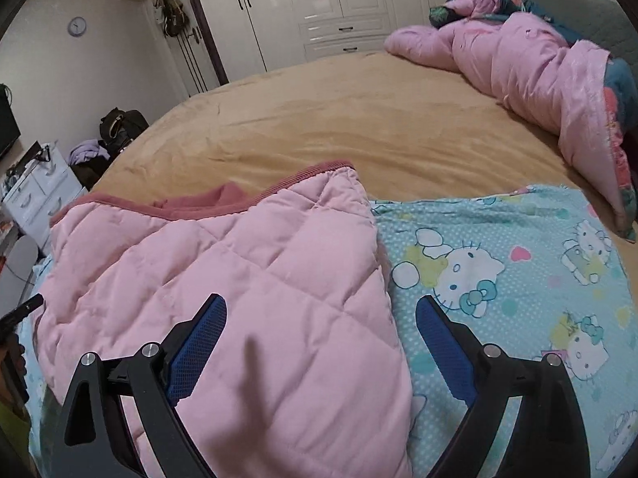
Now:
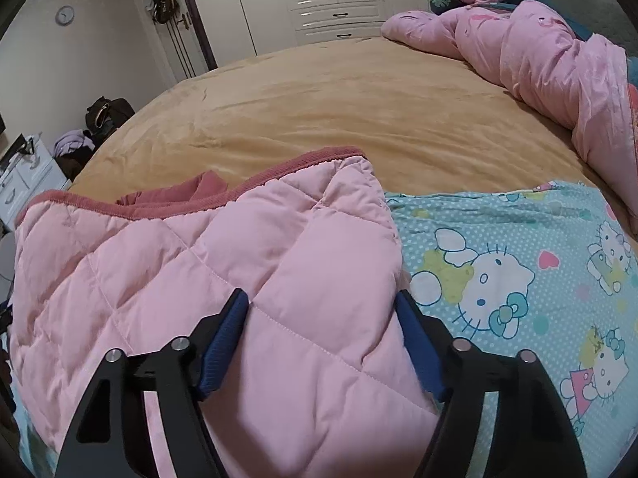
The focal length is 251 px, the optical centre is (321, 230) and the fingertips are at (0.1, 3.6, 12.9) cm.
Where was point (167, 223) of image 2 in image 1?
[200, 223]
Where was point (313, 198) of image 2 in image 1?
[312, 201]
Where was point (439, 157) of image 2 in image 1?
[427, 169]
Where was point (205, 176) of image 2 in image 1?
[226, 186]
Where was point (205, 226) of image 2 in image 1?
[232, 225]
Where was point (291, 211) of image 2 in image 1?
[296, 210]
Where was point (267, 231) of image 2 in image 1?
[280, 226]
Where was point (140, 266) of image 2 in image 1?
[181, 254]
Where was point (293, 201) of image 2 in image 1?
[297, 203]
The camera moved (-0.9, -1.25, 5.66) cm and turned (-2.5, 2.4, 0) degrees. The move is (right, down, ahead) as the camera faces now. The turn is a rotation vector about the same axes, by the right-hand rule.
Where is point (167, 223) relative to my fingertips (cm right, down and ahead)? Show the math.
In image 1: (200, 223)
Lens distortion: too large to triangulate
Depth ≈ 16.8 cm
Right of the camera ≈ -12.0 cm
Down from the camera ≈ -0.6 cm
From the fingertips = (right, down, depth) - fingertips = (-12.0, -0.6, 16.8) - (0.1, 3.6, 12.9) = (-12.1, -4.2, 3.9) cm
Between the fingers? no
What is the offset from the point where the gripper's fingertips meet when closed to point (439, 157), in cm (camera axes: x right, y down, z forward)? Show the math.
In image 1: (427, 169)
Lens distortion: too large to triangulate
Depth ≈ 28.6 cm
Right of the camera ≈ 15.0 cm
Down from the camera ≈ -9.4 cm
From the fingertips = (right, down, depth) - fingertips = (15.0, -9.4, 28.6) - (0.1, 3.6, 12.9) = (14.9, -13.0, 15.7) cm
Between the fingers? no
